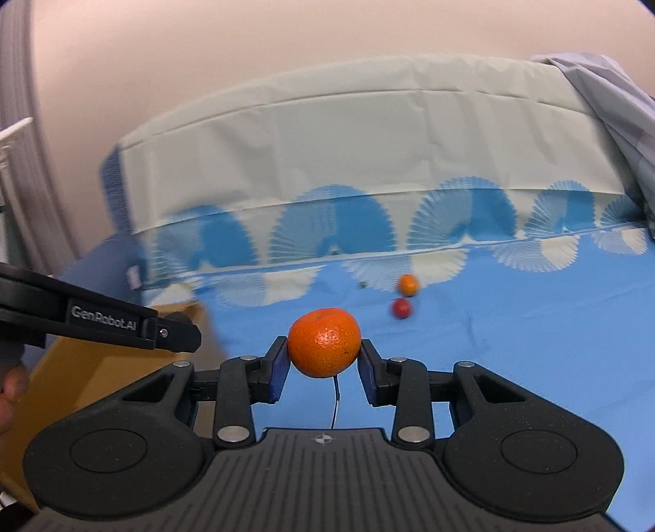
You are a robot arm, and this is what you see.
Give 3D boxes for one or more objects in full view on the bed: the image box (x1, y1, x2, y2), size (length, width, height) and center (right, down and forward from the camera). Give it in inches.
red ball: [392, 298, 412, 319], [1.2, 1.0, 0.6], [4.7, 2.8, 18.8] in

